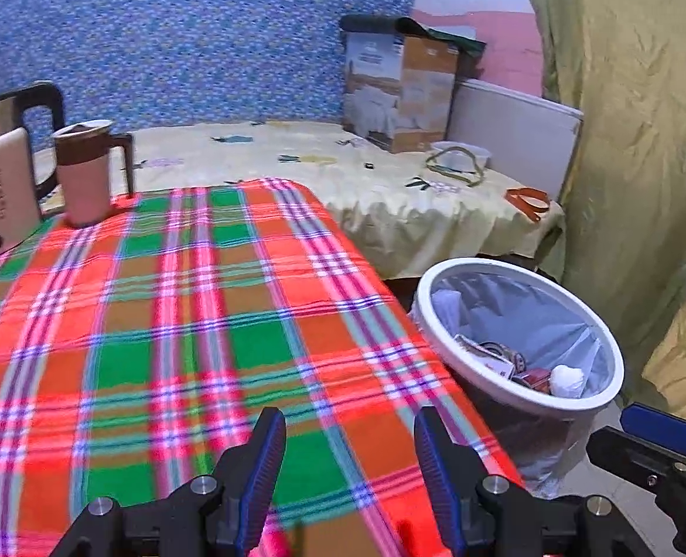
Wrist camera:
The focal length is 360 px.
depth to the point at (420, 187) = 90.5 cm
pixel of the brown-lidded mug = (85, 176)
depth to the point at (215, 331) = 26.7 cm
